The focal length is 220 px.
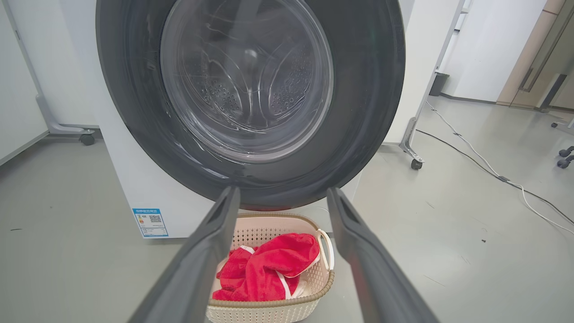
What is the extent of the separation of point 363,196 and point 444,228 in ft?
1.003

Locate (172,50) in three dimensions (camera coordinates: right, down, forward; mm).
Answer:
(-204, -222, 379)

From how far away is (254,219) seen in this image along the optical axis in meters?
0.552

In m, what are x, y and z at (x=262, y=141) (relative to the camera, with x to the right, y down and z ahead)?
(-0.055, -0.073, 0.481)

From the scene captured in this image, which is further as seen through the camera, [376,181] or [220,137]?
[376,181]

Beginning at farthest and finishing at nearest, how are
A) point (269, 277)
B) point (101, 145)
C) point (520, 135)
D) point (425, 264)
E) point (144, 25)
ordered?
point (520, 135)
point (101, 145)
point (425, 264)
point (269, 277)
point (144, 25)

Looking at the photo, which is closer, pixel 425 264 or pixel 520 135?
pixel 425 264

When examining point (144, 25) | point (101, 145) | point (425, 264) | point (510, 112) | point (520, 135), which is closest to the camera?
point (144, 25)

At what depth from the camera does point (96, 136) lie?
104.1cm

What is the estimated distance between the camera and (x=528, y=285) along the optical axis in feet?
2.011

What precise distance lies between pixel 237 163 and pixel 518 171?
5.699 feet

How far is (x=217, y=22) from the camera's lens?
0.368m

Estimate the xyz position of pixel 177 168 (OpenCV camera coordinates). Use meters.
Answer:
(-0.218, -0.014, 0.433)

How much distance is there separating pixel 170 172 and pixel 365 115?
37.2cm

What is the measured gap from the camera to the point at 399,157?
1256 millimetres

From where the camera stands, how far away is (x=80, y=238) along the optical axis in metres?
0.593

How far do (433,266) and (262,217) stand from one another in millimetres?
532

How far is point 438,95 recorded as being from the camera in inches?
118.42

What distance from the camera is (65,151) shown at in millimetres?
950

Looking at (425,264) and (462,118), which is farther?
(462,118)

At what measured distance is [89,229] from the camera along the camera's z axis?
623mm

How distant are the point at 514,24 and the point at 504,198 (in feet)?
9.375

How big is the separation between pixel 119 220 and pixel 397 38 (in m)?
0.823
